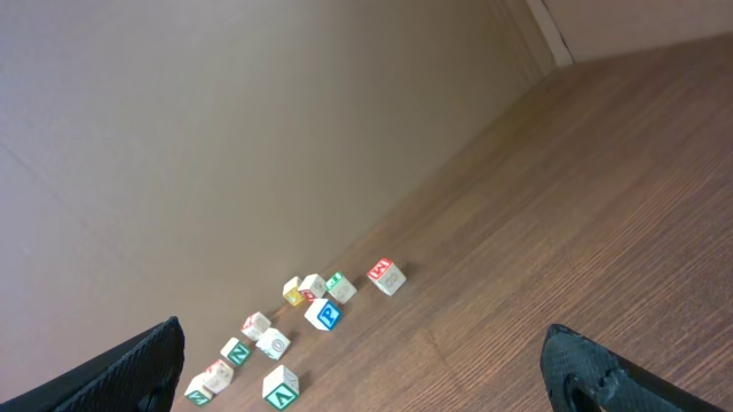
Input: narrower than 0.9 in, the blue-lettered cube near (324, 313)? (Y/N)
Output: N.
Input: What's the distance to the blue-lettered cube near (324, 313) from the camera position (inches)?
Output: Roughly 19.0 in.
